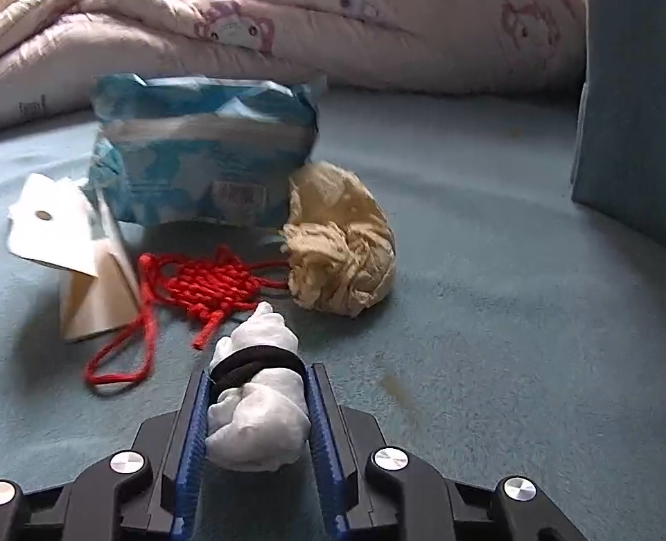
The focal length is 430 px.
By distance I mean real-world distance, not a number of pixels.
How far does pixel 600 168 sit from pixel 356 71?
298 mm

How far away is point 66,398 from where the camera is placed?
131mm

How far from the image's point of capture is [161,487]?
0.214 feet

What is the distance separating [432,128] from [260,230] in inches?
8.88

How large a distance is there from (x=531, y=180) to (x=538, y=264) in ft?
0.37

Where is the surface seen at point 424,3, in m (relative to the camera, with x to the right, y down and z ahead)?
(0.108, -0.277, 0.381)

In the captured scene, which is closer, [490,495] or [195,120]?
[490,495]

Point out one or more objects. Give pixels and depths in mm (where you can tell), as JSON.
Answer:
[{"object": "red knotted cord", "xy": [197, 278]}, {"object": "blue-and-white tissue pack", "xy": [204, 153], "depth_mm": 186}, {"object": "crumpled beige bag", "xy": [340, 250], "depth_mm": 162}, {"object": "crumpled white tissue wad", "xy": [253, 422], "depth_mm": 96}, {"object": "folded white paper box", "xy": [91, 285], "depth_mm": 162}]

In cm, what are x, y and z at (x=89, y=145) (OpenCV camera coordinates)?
(-22.6, -12.2, 34.8)

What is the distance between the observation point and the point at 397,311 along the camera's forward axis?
6.99 inches

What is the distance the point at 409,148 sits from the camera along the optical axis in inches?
12.82

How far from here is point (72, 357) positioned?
14.8 centimetres

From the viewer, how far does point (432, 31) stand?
39.7 cm

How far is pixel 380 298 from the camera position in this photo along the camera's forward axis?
17.7cm

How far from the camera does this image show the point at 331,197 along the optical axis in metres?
0.19

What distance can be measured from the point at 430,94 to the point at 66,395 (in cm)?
47.4

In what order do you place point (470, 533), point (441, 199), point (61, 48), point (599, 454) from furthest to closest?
point (61, 48) > point (441, 199) > point (599, 454) > point (470, 533)
